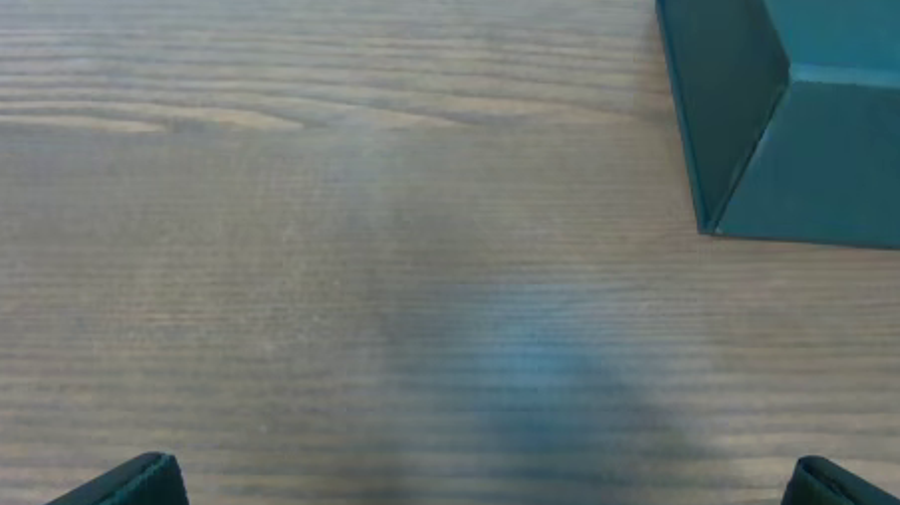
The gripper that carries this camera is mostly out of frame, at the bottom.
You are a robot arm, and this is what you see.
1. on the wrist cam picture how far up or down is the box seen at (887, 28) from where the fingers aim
up 1.9 inches
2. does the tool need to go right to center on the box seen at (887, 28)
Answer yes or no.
yes
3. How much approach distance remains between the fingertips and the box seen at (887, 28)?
6.2 inches
